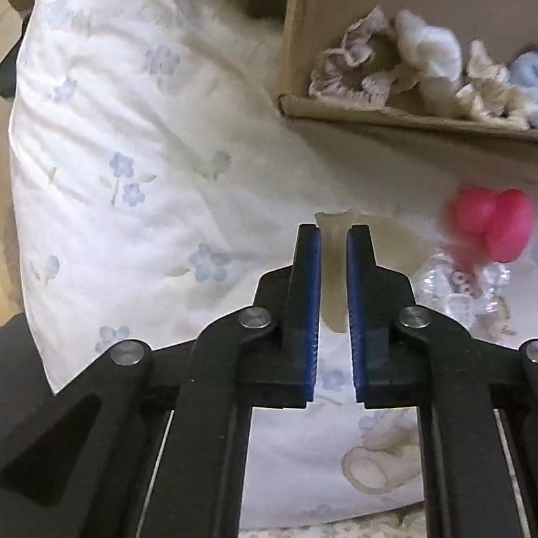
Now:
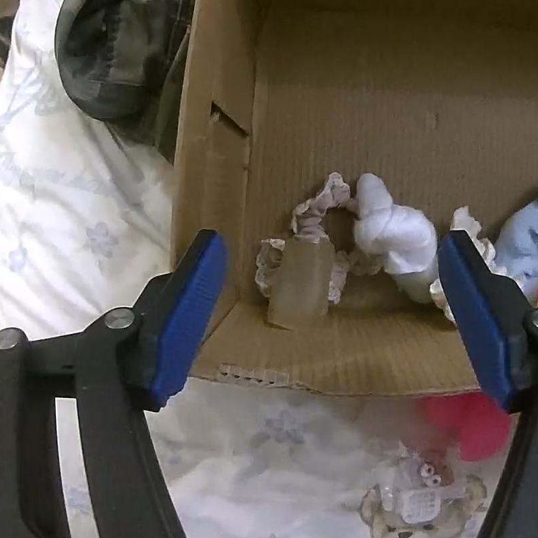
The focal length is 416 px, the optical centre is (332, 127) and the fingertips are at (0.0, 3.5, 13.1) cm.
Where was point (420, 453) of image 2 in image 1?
[453, 257]
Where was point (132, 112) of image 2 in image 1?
out of view
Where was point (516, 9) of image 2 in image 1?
out of view
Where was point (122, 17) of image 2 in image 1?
out of view
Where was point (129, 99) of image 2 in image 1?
out of view
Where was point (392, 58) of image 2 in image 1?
out of view
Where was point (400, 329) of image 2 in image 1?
[437, 125]
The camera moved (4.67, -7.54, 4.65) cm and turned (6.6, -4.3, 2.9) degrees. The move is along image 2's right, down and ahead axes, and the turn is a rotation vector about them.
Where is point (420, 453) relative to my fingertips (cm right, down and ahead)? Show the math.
Same point in image 1: (453, 257)
Lens distortion: too large to triangulate
Depth by eye ≈ 17.2 cm
Right of the camera ≈ 4.9 cm
Down from the camera ≈ 17.9 cm
Offset = (right, down, depth) − fingertips = (4.9, 17.9, 17.2) − (0.0, 3.5, 13.1) = (4.9, 14.4, 4.1) cm
If I closed now, would that point be between the fingertips? no
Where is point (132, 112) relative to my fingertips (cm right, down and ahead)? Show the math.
Same point in image 1: out of view, so can't triangulate
Depth by eye ≈ 22.5 cm
Right of the camera ≈ -11.8 cm
Down from the camera ≈ -0.9 cm
Offset = (right, down, depth) − fingertips = (-11.8, -0.9, 22.5) − (0.0, 3.5, 13.1) = (-11.8, -4.4, 9.4) cm
If I closed now, would that point be between the fingertips? no
